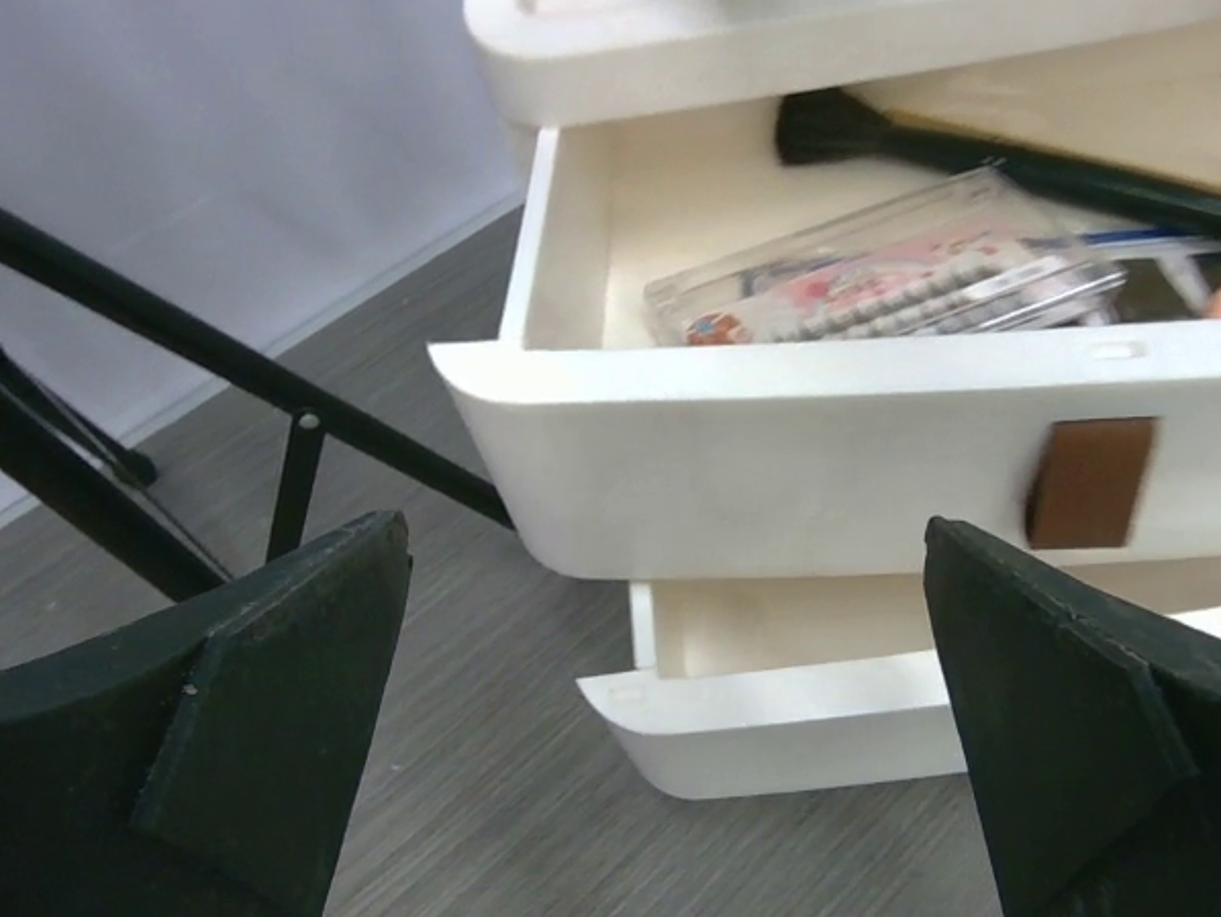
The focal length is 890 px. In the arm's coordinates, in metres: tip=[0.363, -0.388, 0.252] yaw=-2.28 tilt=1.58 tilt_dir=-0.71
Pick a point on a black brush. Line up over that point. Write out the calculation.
Black brush: at (834, 129)
Where the gripper would land: (714, 729)
Error right in the image ≈ 0.048 m
Error up in the image ≈ 0.181 m
Image right, in the arm's axes = (cos(yaw), sin(yaw)) = (cos(-2.28), sin(-2.28)) = (-0.651, -0.759)
Image up, in the arm's axes = (-sin(yaw), cos(yaw)) = (0.759, -0.651)
Move = error right × image right + error up × image up = 0.048 × (-0.651, -0.759) + 0.181 × (0.759, -0.651) = (0.106, -0.154) m
Target = tip + move = (0.363, -0.388) + (0.106, -0.154) = (0.469, -0.542) m
Distance to move = √(0.106² + (-0.154)²) = 0.187 m
Lined up to begin with (within 0.02 m)? 0.187 ≥ 0.02, so no
